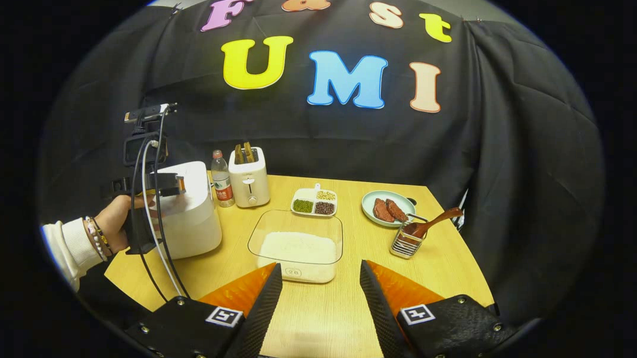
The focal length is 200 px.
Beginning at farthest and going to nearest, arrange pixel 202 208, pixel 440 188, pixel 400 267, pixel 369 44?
pixel 440 188 → pixel 369 44 → pixel 400 267 → pixel 202 208

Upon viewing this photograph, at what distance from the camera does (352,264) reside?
422mm

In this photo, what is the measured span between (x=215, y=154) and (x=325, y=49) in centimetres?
62.4

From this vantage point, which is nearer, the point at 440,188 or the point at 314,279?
the point at 314,279

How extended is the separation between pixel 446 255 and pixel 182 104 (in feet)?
3.937

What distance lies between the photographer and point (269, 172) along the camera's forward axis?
0.857m

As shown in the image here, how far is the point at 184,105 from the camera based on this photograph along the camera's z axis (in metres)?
0.639

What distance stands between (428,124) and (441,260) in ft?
2.224

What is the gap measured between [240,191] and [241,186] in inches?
0.84

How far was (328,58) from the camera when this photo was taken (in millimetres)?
631

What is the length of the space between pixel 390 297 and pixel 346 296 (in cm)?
32.7

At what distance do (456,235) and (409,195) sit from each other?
287mm

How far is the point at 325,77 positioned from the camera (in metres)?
0.672

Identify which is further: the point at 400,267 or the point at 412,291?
the point at 400,267

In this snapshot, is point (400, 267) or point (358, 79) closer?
point (400, 267)

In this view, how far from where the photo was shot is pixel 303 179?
80.5cm

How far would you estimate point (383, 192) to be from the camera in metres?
0.705

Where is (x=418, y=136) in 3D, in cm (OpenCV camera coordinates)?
(46.6, -23.1, 79.5)

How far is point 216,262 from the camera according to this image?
383 mm

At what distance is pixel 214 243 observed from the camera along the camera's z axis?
0.393m

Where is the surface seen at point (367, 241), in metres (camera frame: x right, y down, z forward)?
(0.138, 0.198, 0.503)

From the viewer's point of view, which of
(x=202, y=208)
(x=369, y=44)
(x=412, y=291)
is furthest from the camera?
(x=369, y=44)

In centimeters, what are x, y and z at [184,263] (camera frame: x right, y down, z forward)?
(-34.4, 24.0, 35.4)
